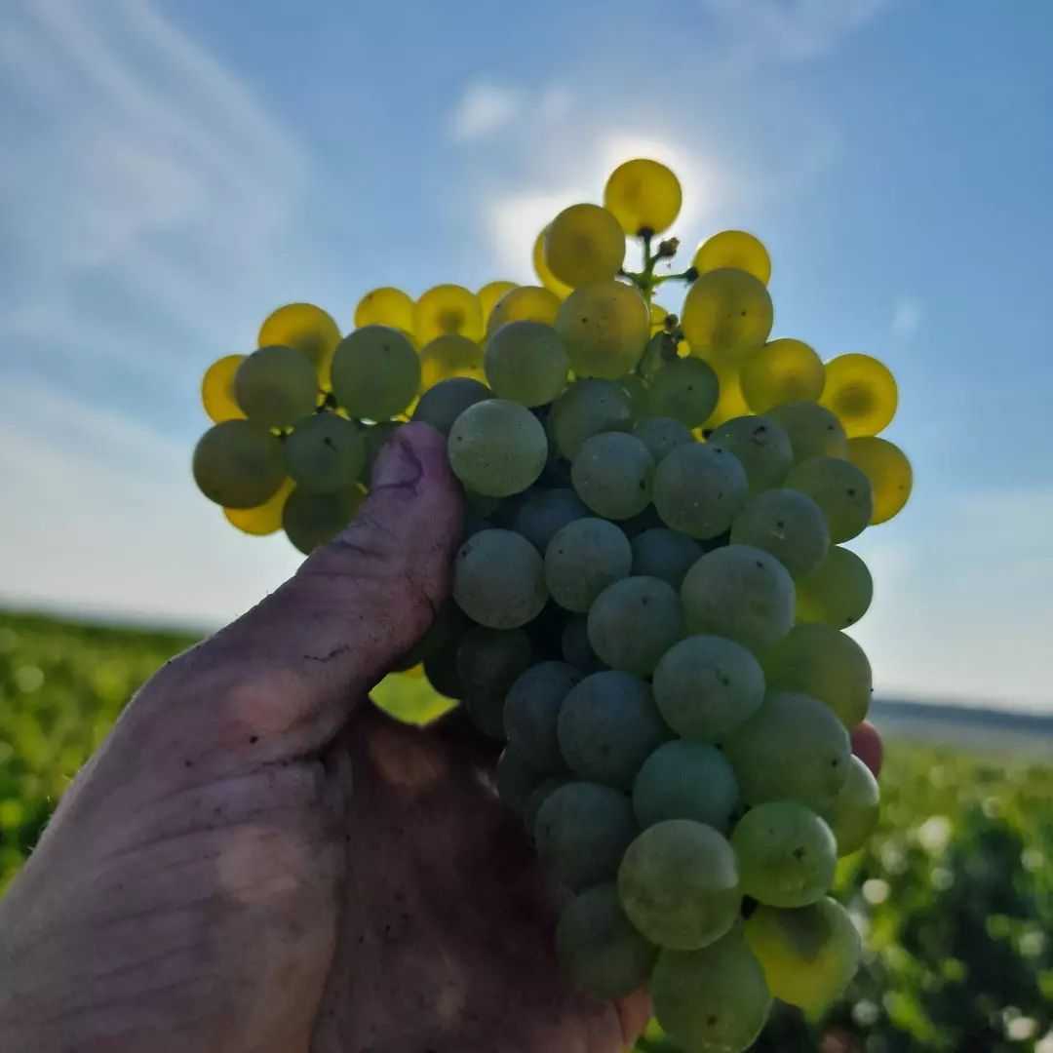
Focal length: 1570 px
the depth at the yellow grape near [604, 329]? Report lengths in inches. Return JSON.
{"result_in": 9.0}
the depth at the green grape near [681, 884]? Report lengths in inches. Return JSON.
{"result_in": 7.1}
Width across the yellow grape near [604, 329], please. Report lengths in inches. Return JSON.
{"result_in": 0.5}
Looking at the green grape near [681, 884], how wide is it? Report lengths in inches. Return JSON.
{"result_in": 0.6}
